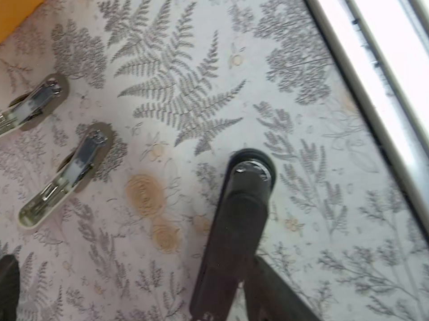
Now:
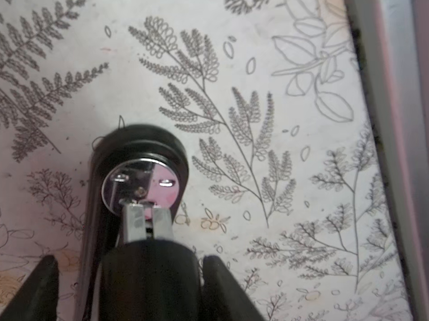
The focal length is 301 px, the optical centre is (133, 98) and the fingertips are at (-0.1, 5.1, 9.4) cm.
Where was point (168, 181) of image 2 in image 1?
[263, 174]
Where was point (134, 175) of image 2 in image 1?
[246, 169]
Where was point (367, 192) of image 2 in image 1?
[407, 233]
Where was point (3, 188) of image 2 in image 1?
[185, 168]
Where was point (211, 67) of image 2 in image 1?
[290, 127]
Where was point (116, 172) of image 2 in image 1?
[238, 166]
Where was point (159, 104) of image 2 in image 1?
[264, 140]
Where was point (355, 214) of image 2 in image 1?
[402, 252]
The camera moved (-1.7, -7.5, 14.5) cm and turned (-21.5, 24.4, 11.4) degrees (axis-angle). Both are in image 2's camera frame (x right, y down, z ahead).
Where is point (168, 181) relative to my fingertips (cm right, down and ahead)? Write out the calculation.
In image 1: (263, 174)
Lens distortion: small
Corrected for the turn = (263, 174) rotated by (21.5, -24.4, -11.4) degrees = (127, 44)
Disparity in y = 44 - 181 = -137 px
Pixels from centre = 44 - 98 = -54 px
Depth = (focal length × move down - pixels from centre × move ahead) / disparity = (301 × (-7.5) - (-54) × 14.5) / (-137) = (-2257.5 - (-783)) / (-137) = -1474.5 / (-137) = 10.8 cm
Right of the camera ≈ 1.2 cm
Down from the camera ≈ 2.8 cm
From the fingertips = (right, down, depth) - fingertips = (1.2, 2.8, 10.8) - (-0.1, 5.1, 9.4) = (1.3, -2.3, 1.4) cm
Between the fingers? no
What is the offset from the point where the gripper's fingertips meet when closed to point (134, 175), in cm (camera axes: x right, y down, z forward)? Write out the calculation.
In image 1: (246, 169)
Lens distortion: small
Corrected for the turn = (246, 169) rotated by (21.5, -24.4, -11.4) degrees = (112, 43)
Disparity in y = 43 - 175 = -132 px
Pixels from centre = 43 - 98 = -55 px
Depth = (focal length × move down - pixels from centre × move ahead) / disparity = (301 × (-7.5) - (-55) × 14.5) / (-132) = (-2257.5 - (-797.5)) / (-132) = -1460 / (-132) = 11.1 cm
Right of the camera = (x - centre x) × depth / focal length = (134 - 133) × 11.1 / 301 = 0.0 cm
Down from the camera = (y - centre y) × depth / focal length = (175 - 98) × 11.1 / 301 = 2.8 cm
From the fingertips = (right, down, depth) - fingertips = (0.0, 2.8, 11.1) - (-0.1, 5.1, 9.4) = (0.1, -2.3, 1.7) cm
Between the fingers? no
